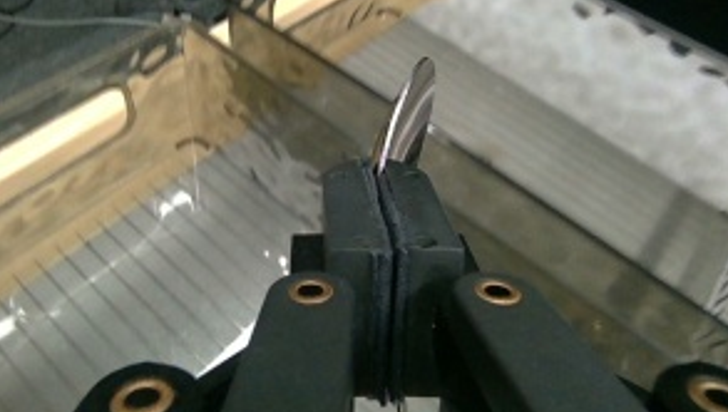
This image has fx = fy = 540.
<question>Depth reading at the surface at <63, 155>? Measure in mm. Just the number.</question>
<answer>218</answer>
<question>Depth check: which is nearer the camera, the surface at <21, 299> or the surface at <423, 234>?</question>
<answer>surface at <423, 234></answer>
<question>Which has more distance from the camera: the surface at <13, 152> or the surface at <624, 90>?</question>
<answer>surface at <624, 90></answer>
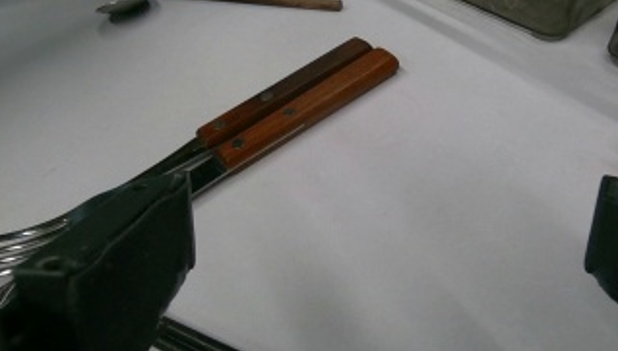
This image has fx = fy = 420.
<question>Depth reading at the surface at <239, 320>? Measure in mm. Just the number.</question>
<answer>148</answer>
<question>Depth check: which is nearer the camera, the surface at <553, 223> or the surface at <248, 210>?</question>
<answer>surface at <553, 223></answer>
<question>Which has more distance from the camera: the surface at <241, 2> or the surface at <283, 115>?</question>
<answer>surface at <241, 2></answer>
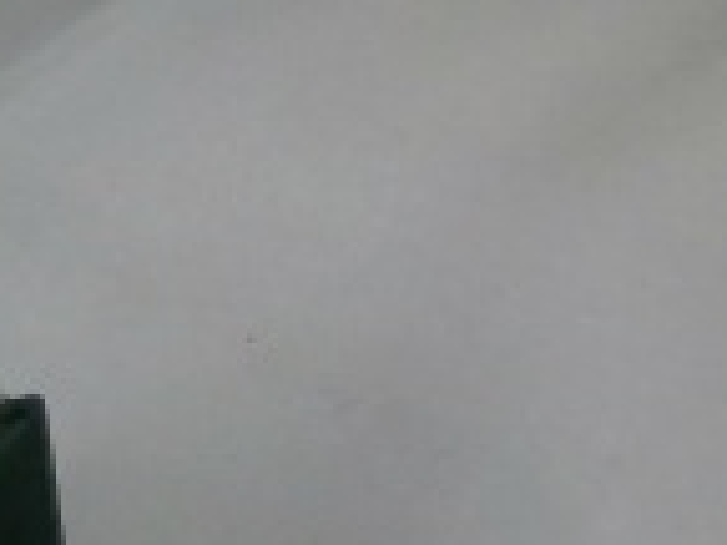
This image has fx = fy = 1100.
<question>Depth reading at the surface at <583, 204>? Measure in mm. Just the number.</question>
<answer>186</answer>
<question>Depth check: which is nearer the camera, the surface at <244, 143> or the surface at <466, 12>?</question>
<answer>surface at <244, 143></answer>
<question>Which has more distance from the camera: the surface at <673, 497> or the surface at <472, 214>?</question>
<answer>surface at <472, 214></answer>
